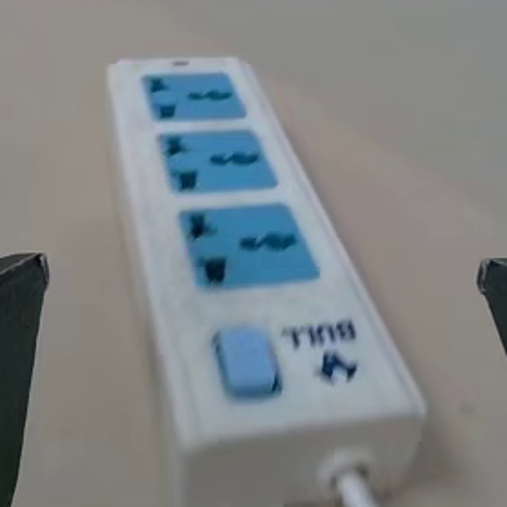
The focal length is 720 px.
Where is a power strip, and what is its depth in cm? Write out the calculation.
Location: (244, 262)
Edge pixels: (147, 312), (356, 275)
Span in pixels = √((356 − 147)² + (312 − 275)²) = 212 px
True span ≈ 5.5 cm
Distance = focal length × true span ÷ span in pixels = 720 × 5.5 ÷ 212 = 18.7 cm
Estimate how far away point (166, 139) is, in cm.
23.3
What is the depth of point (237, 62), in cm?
27.9
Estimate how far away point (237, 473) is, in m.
0.155
